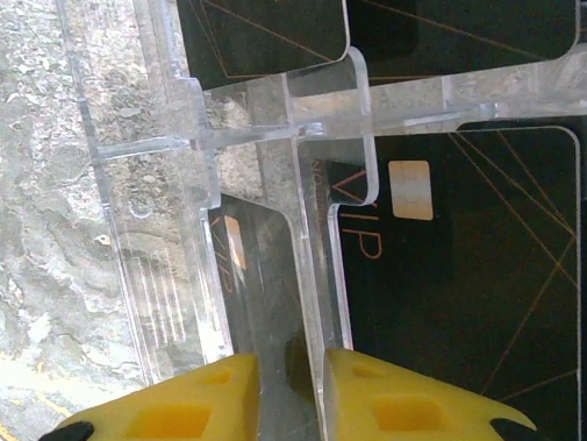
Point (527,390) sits 0.078 meters from the camera.
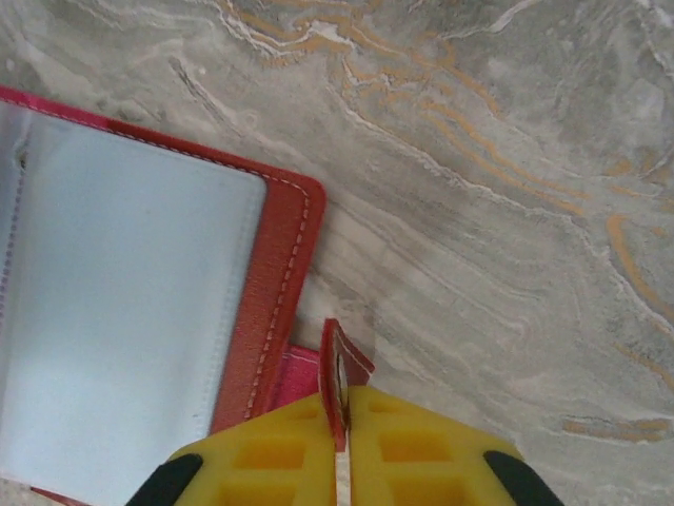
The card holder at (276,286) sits 0.101 meters from the camera.
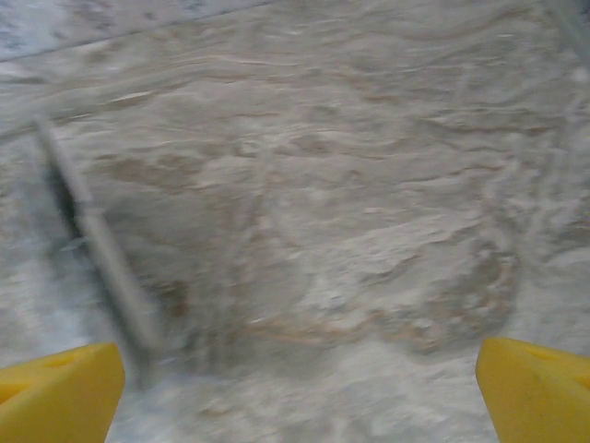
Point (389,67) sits 0.362 meters from the camera.
